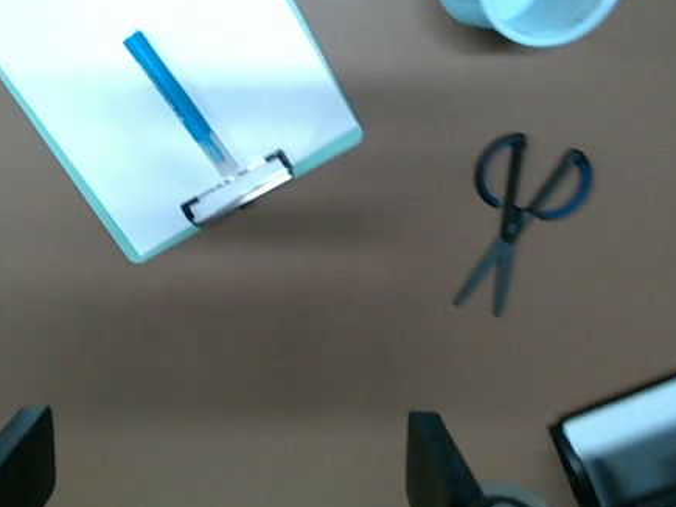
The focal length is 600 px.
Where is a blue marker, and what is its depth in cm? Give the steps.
Position in the image: (187, 112)
Edges: (131, 35), (233, 174)
Span in pixels = √((233 − 131)² + (174 − 35)²) = 172 px
Real span ≈ 13.1 cm
Depth = focal length × real span / span in pixels = 600 × 13.1 / 172 = 45.7 cm
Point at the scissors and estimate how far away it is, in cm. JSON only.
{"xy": [498, 258], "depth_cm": 51.9}
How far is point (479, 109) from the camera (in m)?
0.478
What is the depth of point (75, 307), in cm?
52.5
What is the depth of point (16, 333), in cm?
53.1
